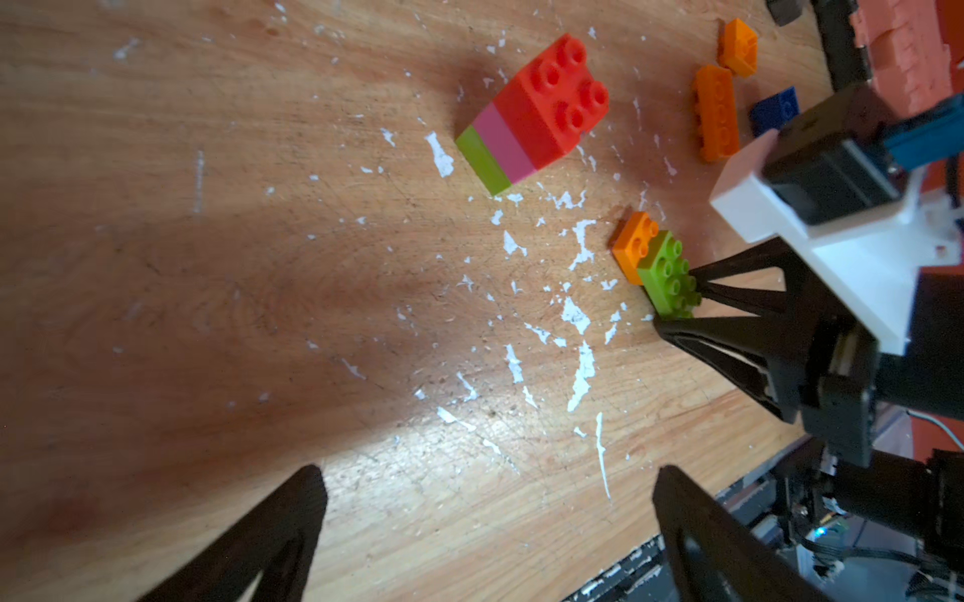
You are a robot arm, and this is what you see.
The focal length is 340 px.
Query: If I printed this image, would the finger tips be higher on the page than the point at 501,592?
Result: yes
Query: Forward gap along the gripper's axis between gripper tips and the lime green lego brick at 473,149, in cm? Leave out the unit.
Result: 10.9
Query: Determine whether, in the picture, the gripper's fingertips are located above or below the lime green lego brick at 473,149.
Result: below
